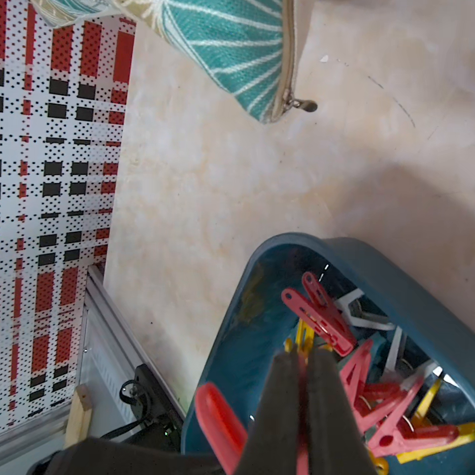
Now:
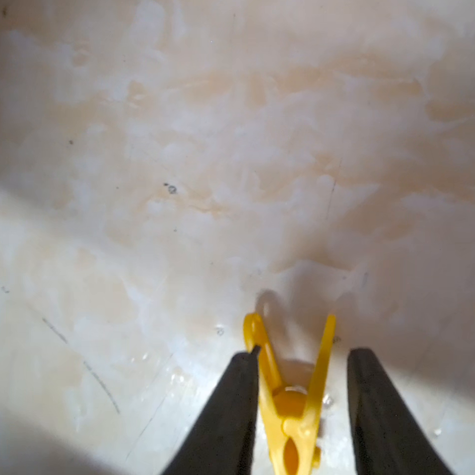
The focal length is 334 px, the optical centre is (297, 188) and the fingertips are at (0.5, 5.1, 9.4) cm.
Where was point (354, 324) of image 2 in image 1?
out of view
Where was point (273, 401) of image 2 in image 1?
out of view
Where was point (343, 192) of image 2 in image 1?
out of view
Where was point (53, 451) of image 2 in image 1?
[370, 156]
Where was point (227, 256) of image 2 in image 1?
out of view
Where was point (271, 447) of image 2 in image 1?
out of view
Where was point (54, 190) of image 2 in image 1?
out of view
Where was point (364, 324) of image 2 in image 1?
out of view
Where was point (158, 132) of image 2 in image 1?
out of view
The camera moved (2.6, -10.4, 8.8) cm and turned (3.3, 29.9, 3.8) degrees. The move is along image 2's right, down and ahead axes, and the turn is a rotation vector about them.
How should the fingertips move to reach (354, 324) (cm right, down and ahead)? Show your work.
Same point in image 1: out of view, so can't triangulate
Estimated depth ≈ 11.2 cm
Right of the camera ≈ 1.9 cm
Down from the camera ≈ 4.2 cm
Offset = (right, down, depth) − fingertips = (1.9, 4.2, 11.2) − (0.5, 5.1, 9.4) = (1.4, -0.9, 1.8) cm
Between the fingers? no
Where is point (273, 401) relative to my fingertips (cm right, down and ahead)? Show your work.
Same point in image 1: out of view, so can't triangulate
Estimated depth ≈ 10.4 cm
Right of the camera ≈ -0.7 cm
Down from the camera ≈ 6.2 cm
Offset = (right, down, depth) − fingertips = (-0.7, 6.2, 10.4) − (0.5, 5.1, 9.4) = (-1.2, 1.1, 1.0) cm
Between the fingers? maybe
